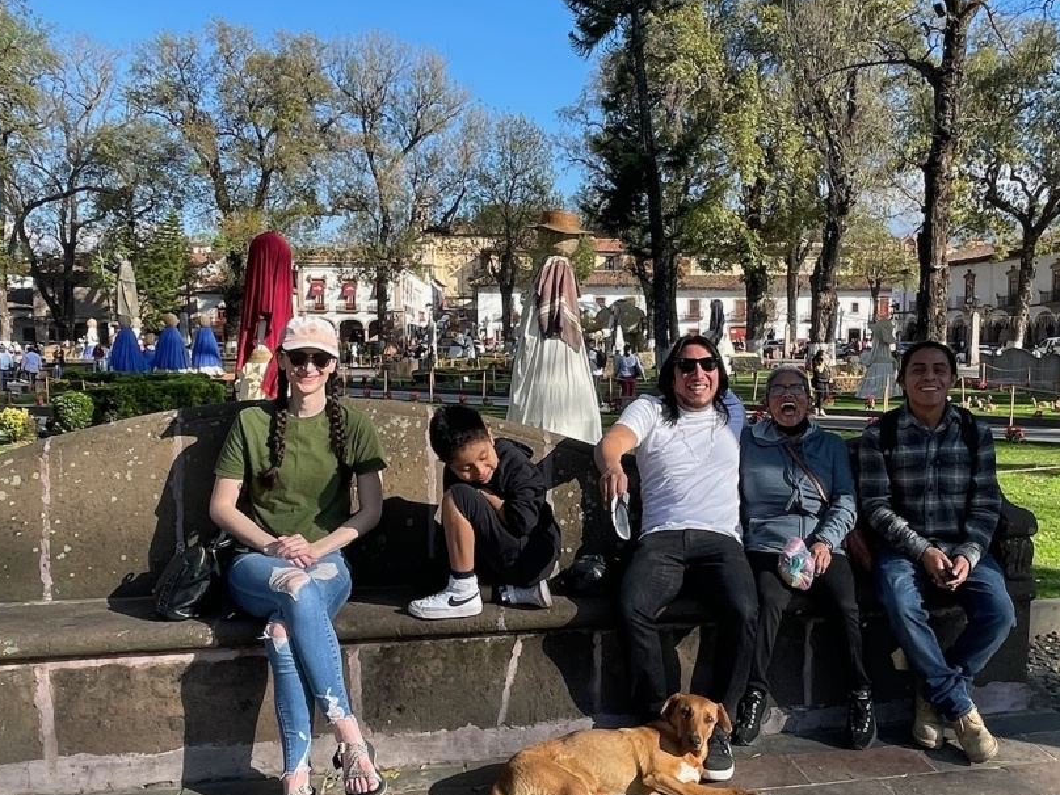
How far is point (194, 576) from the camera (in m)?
3.307
